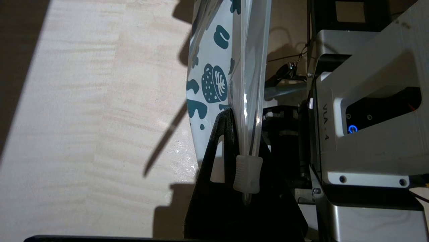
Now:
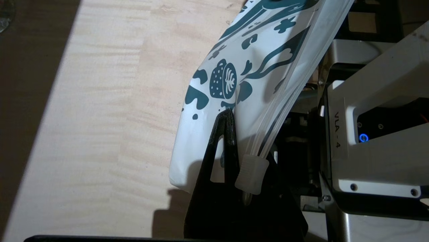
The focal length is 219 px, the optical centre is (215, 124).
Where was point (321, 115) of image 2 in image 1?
[310, 108]
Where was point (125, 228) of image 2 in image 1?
[102, 229]
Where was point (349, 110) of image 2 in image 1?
[336, 102]
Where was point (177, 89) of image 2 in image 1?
[154, 84]
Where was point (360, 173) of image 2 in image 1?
[348, 165]
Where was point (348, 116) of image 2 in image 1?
[336, 107]
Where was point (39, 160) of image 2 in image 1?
[10, 163]
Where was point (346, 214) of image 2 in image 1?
[335, 206]
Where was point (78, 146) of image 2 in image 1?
[52, 147]
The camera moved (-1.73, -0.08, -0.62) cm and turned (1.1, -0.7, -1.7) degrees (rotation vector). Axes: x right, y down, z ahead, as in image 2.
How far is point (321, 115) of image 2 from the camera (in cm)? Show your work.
Same point in image 1: (310, 108)
Lens distortion: small
With the camera's turn undone = (310, 108) rotated by (-1.1, 0.7, 1.7) degrees = (313, 115)
Disparity in x = 313 - 321 = -8 px, too small to triangulate
Depth: about 40.3 cm
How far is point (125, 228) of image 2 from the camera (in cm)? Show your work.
Same point in image 1: (102, 229)
Lens distortion: small
With the camera's turn undone = (102, 229) rotated by (-1.1, 0.7, 1.7) degrees = (101, 230)
Disparity in x = 101 - 125 = -24 px
Pixels from centre = 101 - 215 = -114 px
Depth = (focal length * move right - pixels from centre * move ahead) / disparity = (219 * (-1.73) - (-114) * (-0.62)) / (-24) = (-378.87 - 70.68) / (-24) = -449.55 / (-24) = 18.7 cm
